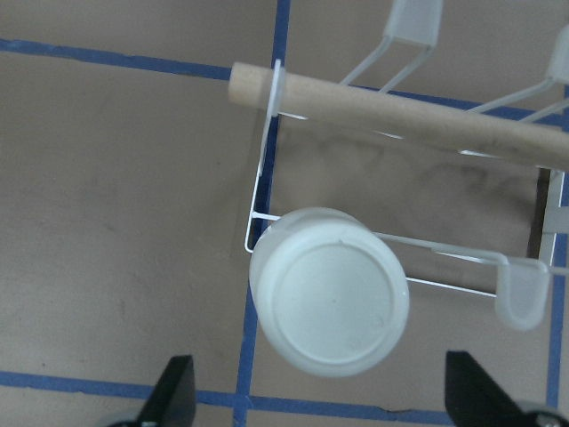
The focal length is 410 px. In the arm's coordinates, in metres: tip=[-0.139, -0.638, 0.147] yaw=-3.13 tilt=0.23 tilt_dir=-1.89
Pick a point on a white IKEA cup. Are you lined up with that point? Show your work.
White IKEA cup: pixel (331, 291)
Spot straight below the gripper: (316, 362)
Offset right in the picture: about 0.004 m
Offset up in the picture: about 0.029 m
Picture right, in the arm's axes = (cos(yaw), sin(yaw)) = (cos(-3.13), sin(-3.13)) = (-1.000, -0.012)
Picture up, in the arm's axes = (-sin(yaw), cos(yaw)) = (0.012, -1.000)
Move = offset right * picture right + offset up * picture up = 0.004 * (-1.000, -0.012) + 0.029 * (0.012, -1.000) = (-0.004, -0.029) m
Target = tip + move = (-0.139, -0.638) + (-0.004, -0.029) = (-0.143, -0.667) m
Distance to move = sqrt((-0.004)^2 + (-0.029)^2) = 0.029 m
Lined up (within 0.02 m)? 0.029 >= 0.02, so no
